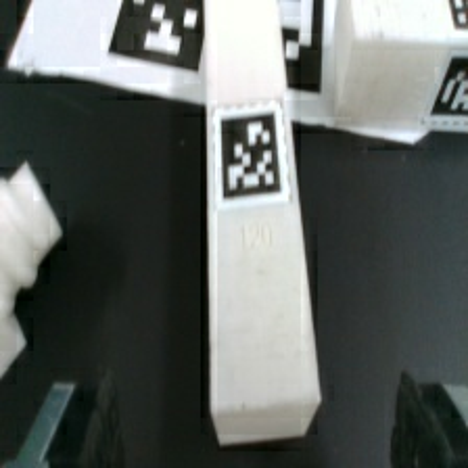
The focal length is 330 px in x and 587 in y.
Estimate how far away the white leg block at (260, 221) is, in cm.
10.8
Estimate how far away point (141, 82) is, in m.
0.164
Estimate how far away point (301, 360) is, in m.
0.092
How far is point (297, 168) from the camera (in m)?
0.147
